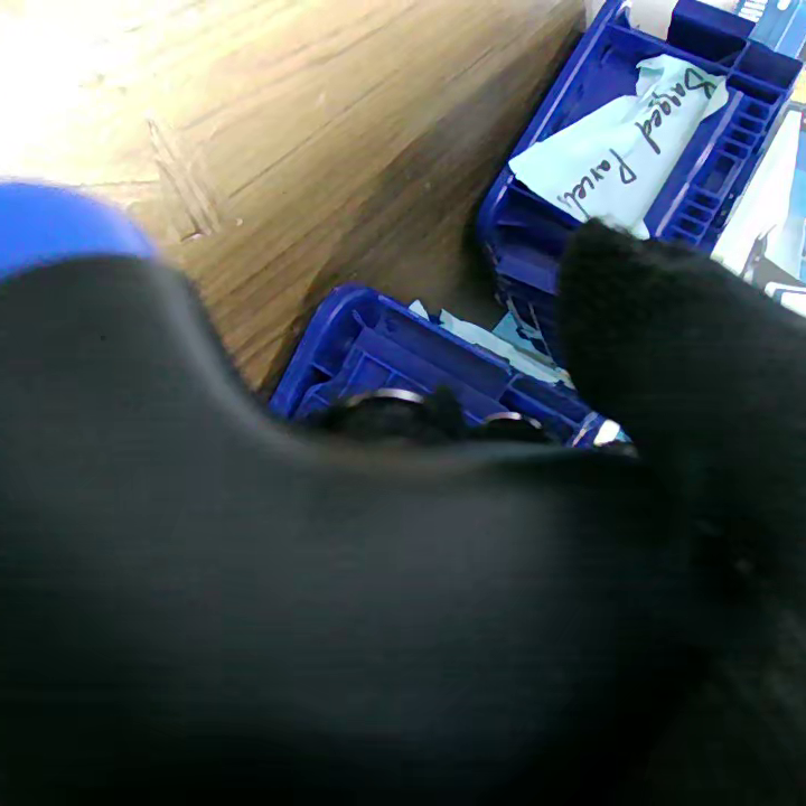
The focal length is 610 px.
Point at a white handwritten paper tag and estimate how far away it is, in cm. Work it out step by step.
Position in the image: (598, 169)
Edges: (570, 214), (662, 55)
Size in the image = √((662 - 570)² + (214 - 55)²) = 184 px
True size ≈ 12.1 cm
Distance = focal length · true size / size in the image = 610 · 12.1 / 184 = 40.1 cm
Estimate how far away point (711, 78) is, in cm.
38.1
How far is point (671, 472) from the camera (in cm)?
6.4
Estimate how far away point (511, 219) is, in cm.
40.1
